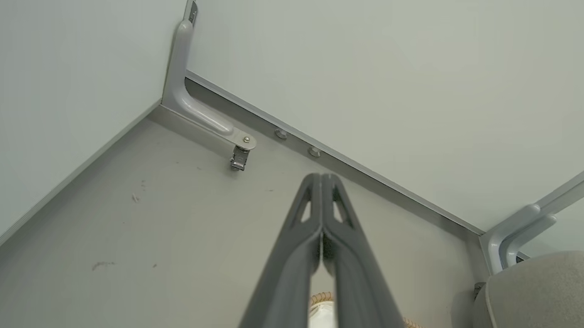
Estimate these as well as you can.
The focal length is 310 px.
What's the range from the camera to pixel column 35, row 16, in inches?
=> From where the picture was taken, pixel column 35, row 16 is about 9.5 inches away.
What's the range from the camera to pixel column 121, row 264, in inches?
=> From where the picture was taken, pixel column 121, row 264 is about 17.3 inches away.
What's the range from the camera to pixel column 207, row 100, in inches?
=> From where the picture was taken, pixel column 207, row 100 is about 28.1 inches away.
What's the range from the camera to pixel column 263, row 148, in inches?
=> From where the picture was taken, pixel column 263, row 148 is about 28.5 inches away.
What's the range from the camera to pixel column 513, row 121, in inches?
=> From where the picture was taken, pixel column 513, row 121 is about 23.4 inches away.
